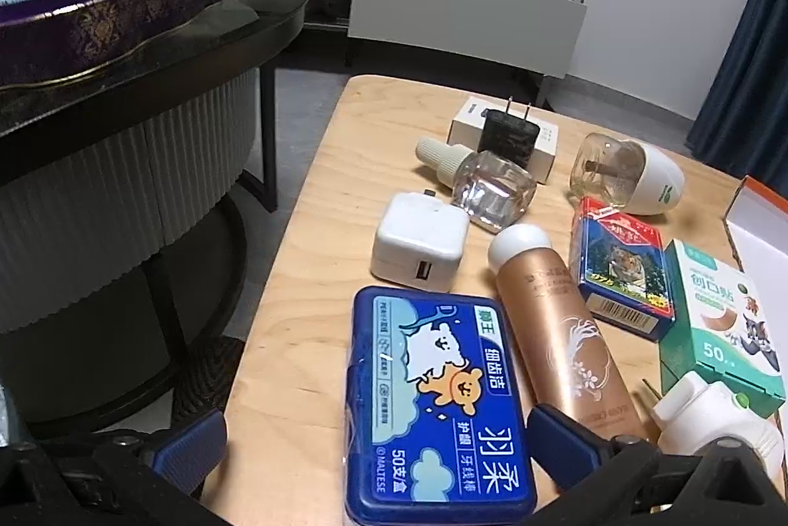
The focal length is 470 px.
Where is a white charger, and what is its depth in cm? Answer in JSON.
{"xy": [421, 244], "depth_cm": 20.0}
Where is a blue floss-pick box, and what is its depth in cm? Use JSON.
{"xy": [436, 397], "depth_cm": 13.6}
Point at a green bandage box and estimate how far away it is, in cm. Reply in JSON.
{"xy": [724, 329], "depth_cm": 18.8}
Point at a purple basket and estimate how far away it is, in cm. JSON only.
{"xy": [67, 34], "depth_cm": 19.9}
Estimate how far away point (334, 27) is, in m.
1.152
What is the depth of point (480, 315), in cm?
15.9
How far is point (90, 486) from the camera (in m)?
0.076
